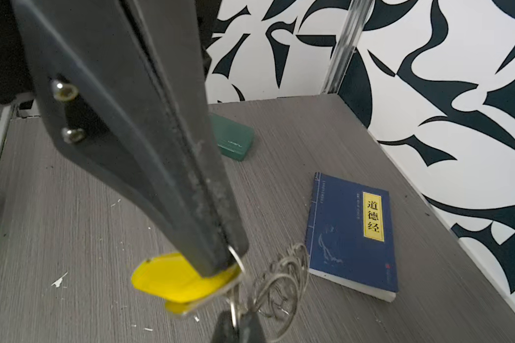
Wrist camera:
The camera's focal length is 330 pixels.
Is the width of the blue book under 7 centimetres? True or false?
false
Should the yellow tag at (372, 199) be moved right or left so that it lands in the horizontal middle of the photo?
left
